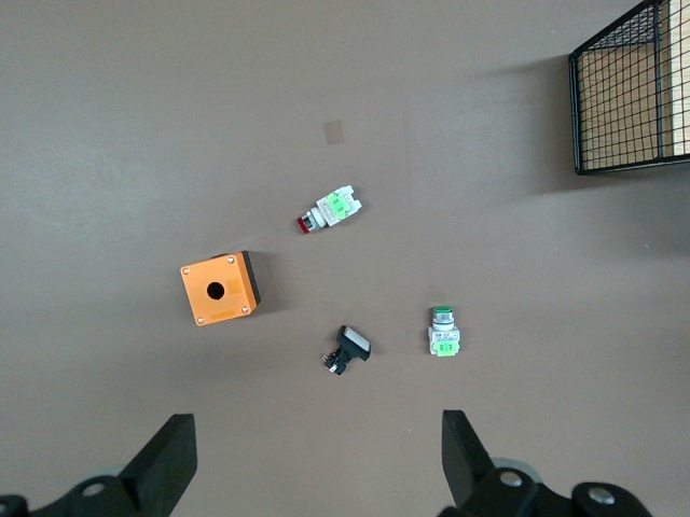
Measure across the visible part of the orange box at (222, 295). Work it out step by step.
Physical size: about 7.7 cm
Endpoints: (213, 258), (229, 318)
Size in the image = sqrt((229 - 213)^2 + (318 - 258)^2) = 62 px
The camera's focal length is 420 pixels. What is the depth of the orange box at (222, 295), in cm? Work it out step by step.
Distance = focal length * physical size / size in the image = 420 * 7.7 / 62 = 52.2 cm
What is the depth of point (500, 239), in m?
0.570
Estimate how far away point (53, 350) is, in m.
0.587
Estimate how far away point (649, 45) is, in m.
0.443
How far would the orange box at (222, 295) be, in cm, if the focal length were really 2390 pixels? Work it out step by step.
Distance = focal length * physical size / size in the image = 2390 * 7.7 / 62 = 296.8 cm
